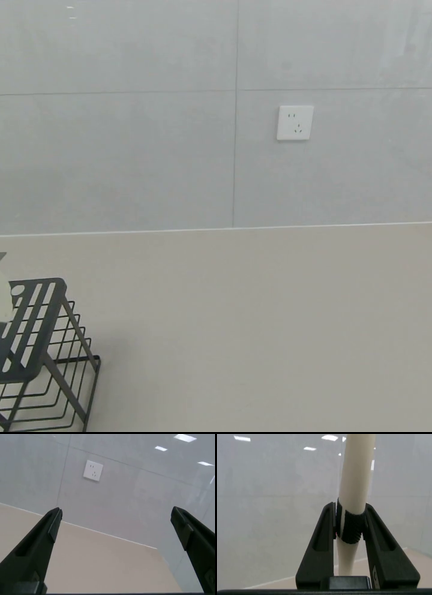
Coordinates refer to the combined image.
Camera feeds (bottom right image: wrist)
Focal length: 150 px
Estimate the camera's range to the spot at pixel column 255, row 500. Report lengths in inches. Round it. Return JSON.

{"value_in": 23}

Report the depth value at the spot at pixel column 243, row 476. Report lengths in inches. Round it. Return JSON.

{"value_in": 21}

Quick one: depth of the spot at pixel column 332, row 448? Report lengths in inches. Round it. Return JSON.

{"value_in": 26}

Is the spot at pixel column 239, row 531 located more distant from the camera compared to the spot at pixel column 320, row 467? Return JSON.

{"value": false}

